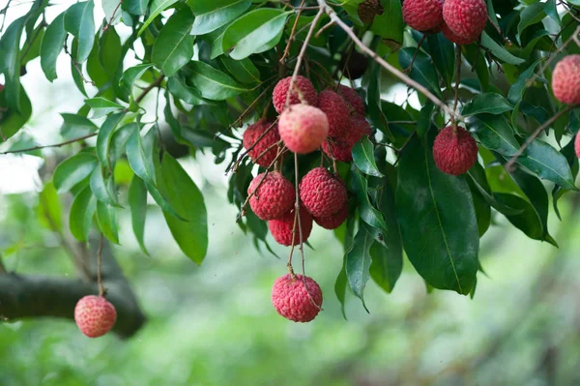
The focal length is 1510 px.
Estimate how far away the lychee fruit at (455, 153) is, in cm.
104.3
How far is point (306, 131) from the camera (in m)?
0.896
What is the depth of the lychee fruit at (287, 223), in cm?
108.7
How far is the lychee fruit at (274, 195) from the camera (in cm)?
105.0
